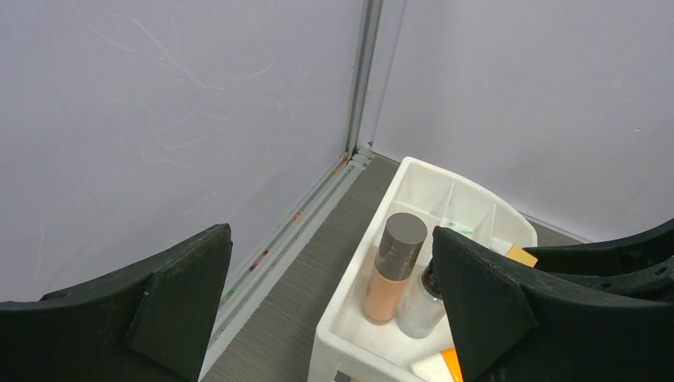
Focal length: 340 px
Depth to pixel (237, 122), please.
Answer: 0.438 meters
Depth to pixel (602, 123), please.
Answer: 0.578 meters
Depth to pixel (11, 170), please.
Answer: 0.238 meters
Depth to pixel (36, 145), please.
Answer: 0.246 meters
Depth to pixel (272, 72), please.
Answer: 0.461 meters
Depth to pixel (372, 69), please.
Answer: 0.717 meters
